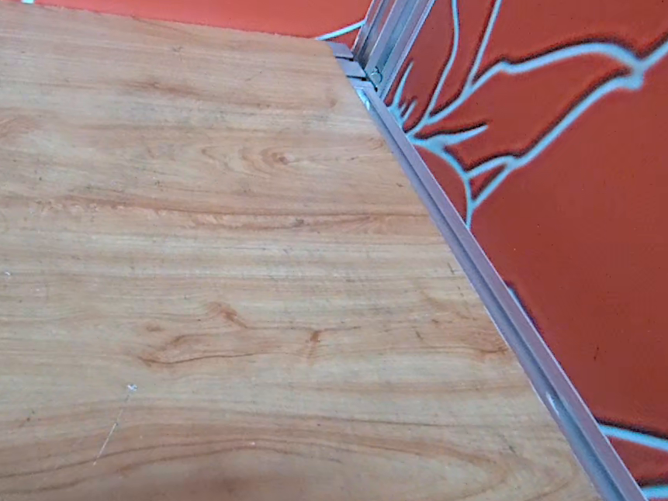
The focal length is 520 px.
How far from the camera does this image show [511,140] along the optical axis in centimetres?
40.3

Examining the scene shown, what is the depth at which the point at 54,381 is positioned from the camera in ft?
0.569

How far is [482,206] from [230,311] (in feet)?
0.774

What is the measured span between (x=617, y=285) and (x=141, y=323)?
0.259 m

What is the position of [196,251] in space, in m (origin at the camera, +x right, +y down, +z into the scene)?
(-0.067, 0.000, 0.251)

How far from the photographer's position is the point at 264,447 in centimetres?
19.7

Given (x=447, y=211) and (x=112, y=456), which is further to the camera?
(x=447, y=211)

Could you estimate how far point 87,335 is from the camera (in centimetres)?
19.3

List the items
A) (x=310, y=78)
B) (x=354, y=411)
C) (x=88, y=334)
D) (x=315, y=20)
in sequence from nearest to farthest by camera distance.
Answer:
(x=88, y=334) < (x=354, y=411) < (x=310, y=78) < (x=315, y=20)

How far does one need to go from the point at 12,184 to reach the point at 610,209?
1.048ft

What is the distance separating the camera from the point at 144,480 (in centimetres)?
16.7

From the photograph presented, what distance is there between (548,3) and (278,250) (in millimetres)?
235

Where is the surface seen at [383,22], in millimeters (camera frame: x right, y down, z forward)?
(35, -187, 518)

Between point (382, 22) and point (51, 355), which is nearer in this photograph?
point (51, 355)

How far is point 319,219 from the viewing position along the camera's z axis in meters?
0.309

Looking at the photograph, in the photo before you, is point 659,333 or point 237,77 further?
point 237,77

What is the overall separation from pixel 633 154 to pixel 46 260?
12.02 inches

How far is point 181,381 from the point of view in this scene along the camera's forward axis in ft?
0.653

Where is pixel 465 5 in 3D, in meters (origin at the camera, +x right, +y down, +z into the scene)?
(0.086, -0.165, 0.447)

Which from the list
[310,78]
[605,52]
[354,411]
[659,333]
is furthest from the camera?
[310,78]

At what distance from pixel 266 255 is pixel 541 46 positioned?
230 mm

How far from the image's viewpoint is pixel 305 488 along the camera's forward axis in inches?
7.62

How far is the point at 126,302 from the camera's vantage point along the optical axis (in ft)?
0.698
